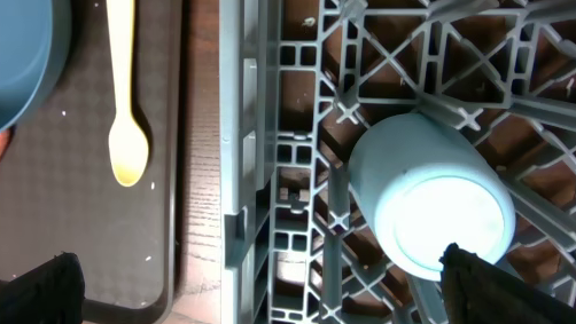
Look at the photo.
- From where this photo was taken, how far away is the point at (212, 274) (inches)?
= 12.3
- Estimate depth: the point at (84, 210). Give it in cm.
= 30.8
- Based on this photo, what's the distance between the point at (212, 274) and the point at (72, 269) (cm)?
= 23.5
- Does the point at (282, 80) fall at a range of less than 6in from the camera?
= No.
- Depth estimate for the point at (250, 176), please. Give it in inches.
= 8.2
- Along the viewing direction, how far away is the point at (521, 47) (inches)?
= 9.0
